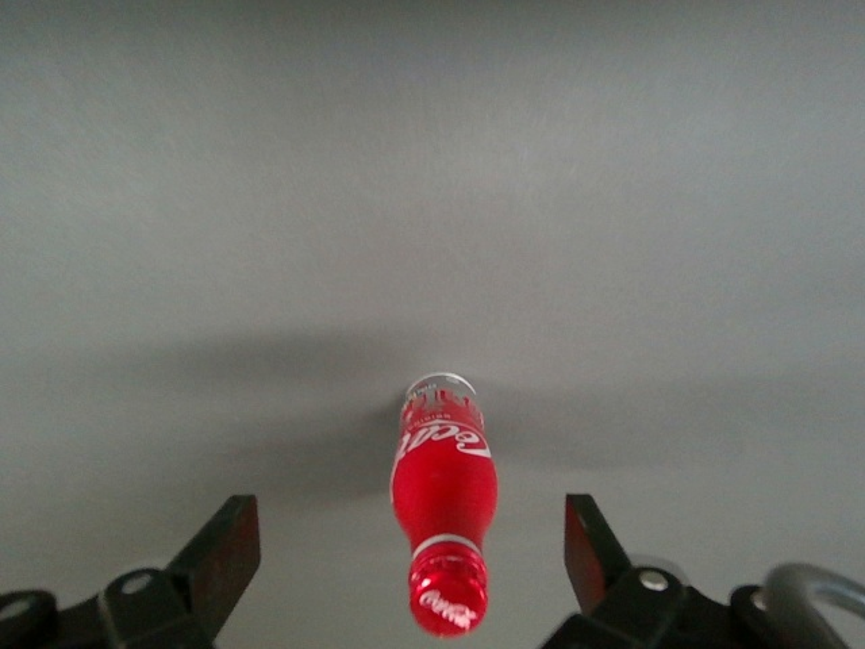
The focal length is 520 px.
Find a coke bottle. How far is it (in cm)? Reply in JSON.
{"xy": [442, 476], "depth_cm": 20.8}
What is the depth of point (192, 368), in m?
0.331
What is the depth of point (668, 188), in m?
0.319
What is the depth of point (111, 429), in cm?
33.8
